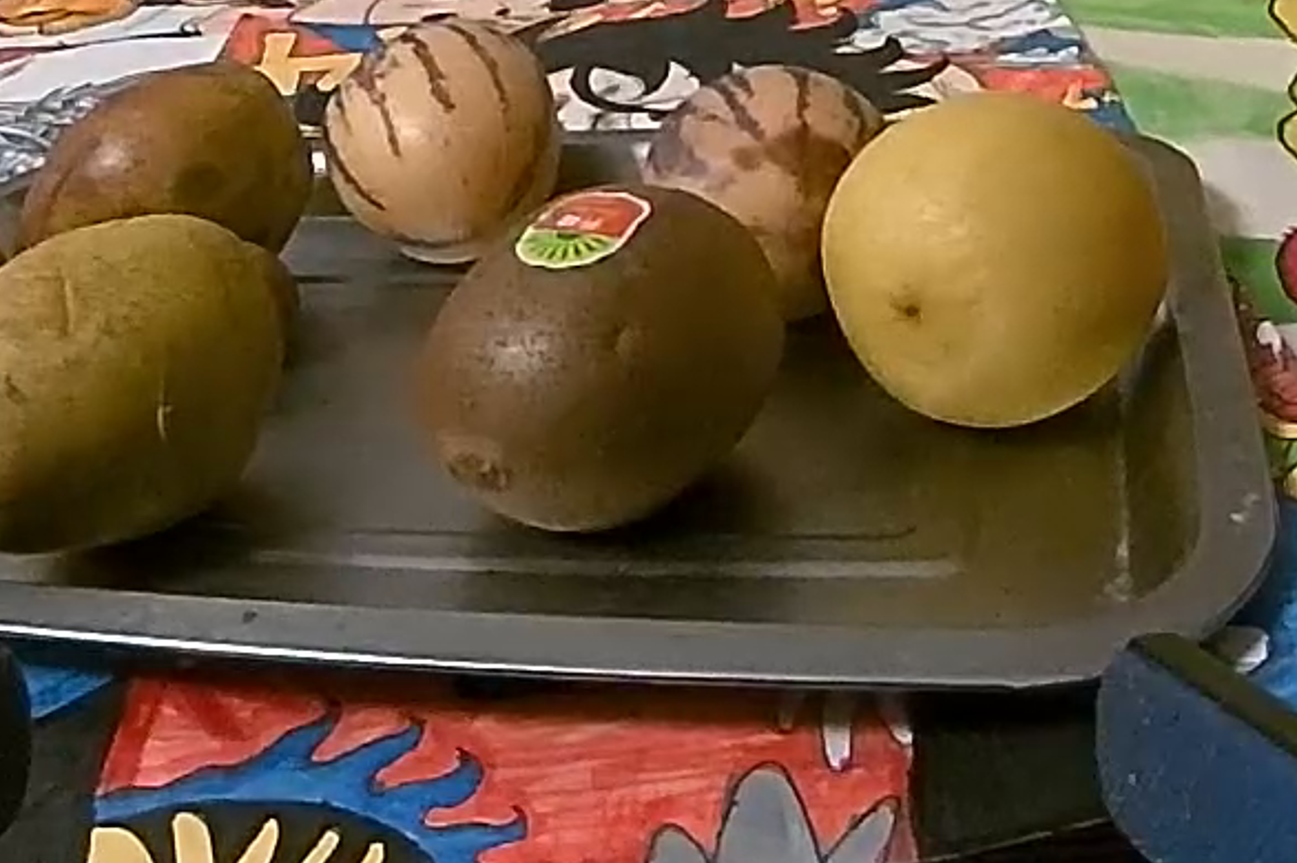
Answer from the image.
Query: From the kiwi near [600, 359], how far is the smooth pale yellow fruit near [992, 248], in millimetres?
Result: ~63 millimetres
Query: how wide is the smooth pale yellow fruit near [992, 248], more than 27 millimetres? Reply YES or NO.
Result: YES
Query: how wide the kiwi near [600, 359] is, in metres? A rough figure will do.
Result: ~0.06 metres
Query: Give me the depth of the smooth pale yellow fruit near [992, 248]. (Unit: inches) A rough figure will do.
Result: ~10 inches
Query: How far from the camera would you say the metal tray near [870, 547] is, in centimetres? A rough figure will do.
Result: ~25 centimetres
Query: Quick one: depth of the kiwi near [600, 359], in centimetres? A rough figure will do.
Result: ~24 centimetres
